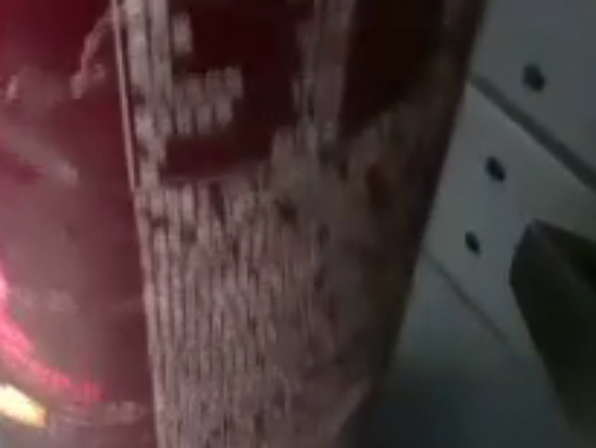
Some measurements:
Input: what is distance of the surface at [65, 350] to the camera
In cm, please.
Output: 9.8 centimeters
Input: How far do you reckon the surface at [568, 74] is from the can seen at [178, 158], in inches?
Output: 5.3 inches
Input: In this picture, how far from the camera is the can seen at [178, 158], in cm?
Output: 8.2 centimeters
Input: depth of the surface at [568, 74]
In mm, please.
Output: 200 millimeters
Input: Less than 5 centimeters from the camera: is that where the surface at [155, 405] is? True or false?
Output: false
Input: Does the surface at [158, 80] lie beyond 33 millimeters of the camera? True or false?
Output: true
